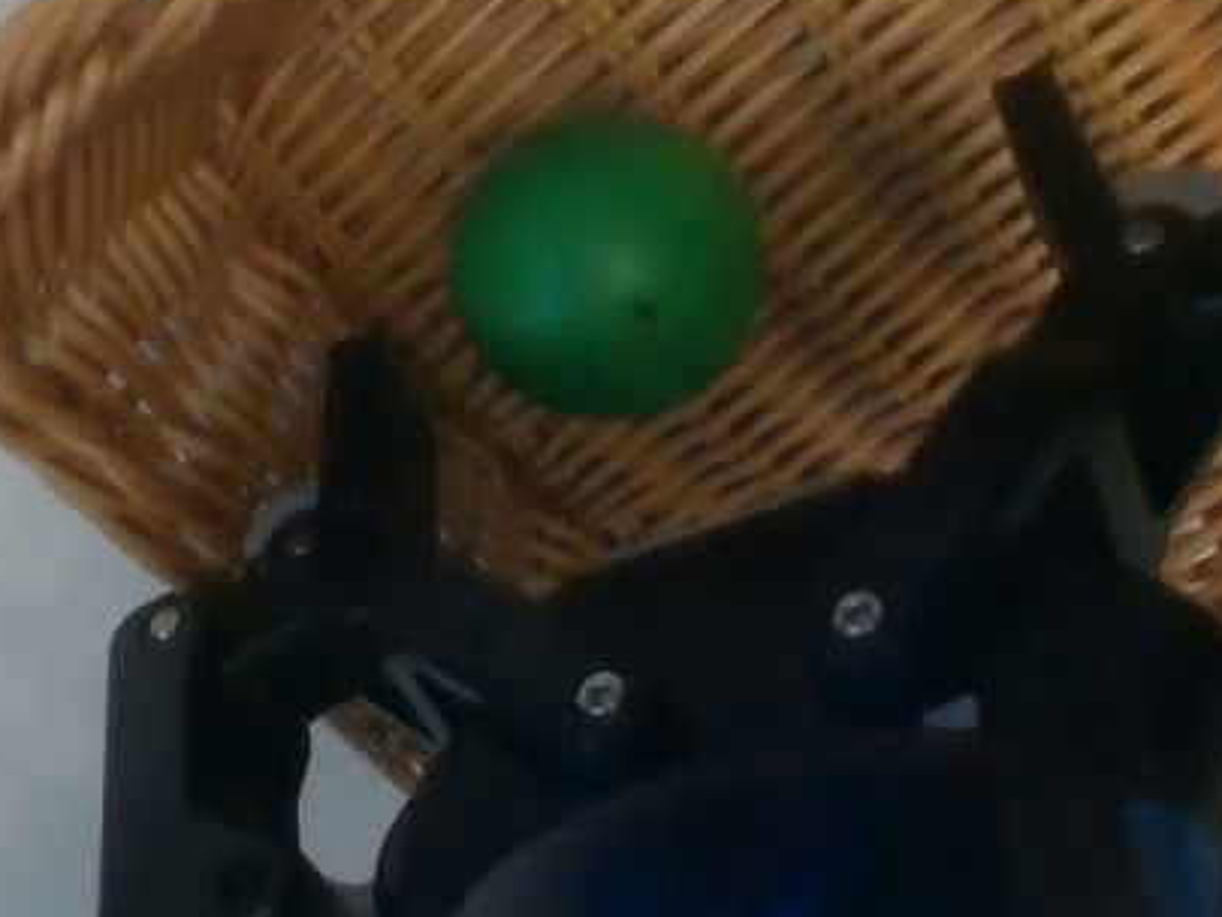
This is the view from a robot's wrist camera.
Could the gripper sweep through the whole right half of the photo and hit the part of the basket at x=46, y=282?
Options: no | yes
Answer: no
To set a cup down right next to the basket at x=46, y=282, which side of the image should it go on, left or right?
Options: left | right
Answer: left
